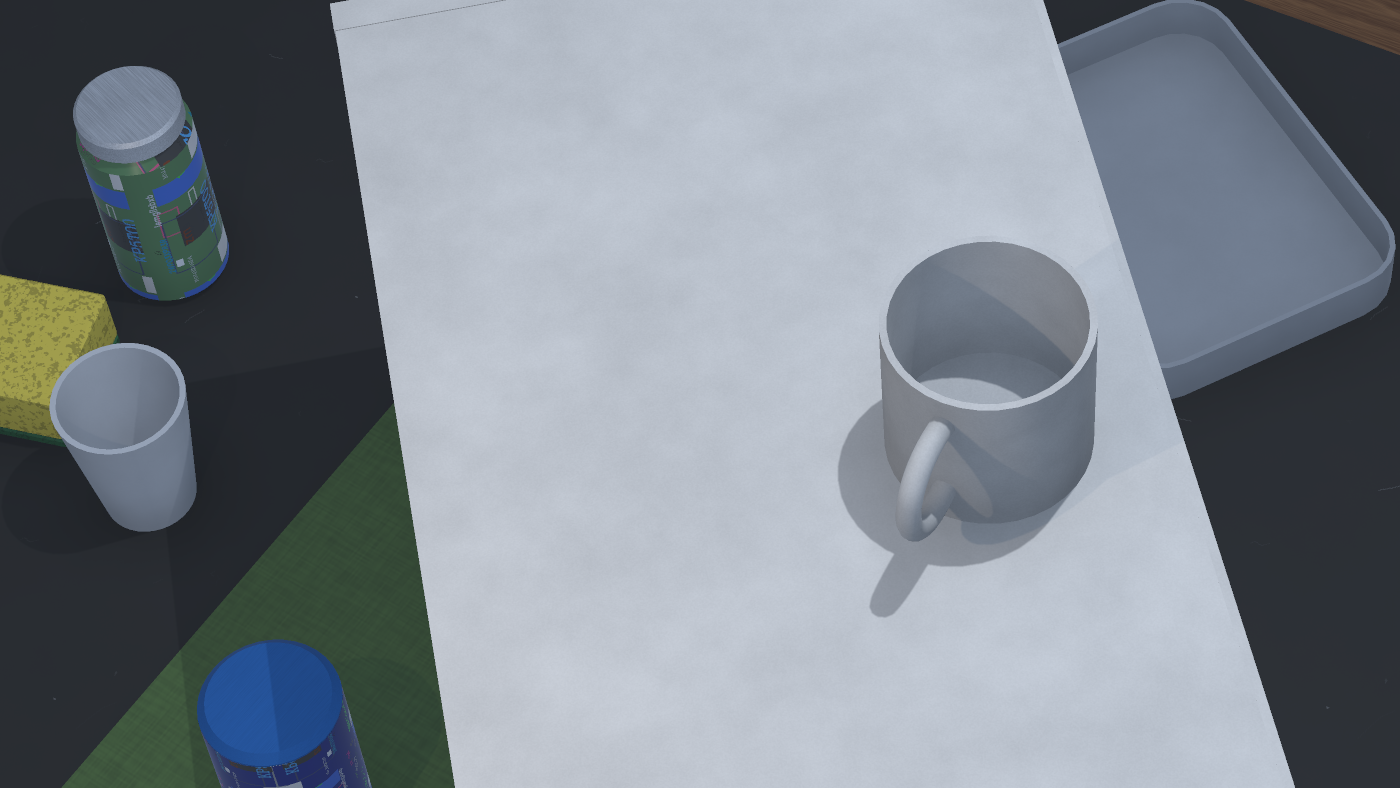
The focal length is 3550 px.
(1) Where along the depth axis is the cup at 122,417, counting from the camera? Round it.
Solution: 1.8m
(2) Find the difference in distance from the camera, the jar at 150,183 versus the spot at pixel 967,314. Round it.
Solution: 0.4m
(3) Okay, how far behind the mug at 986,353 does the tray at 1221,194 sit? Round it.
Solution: 0.4m
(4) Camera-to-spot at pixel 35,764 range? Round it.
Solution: 1.7m
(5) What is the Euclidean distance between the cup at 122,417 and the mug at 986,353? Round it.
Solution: 0.5m
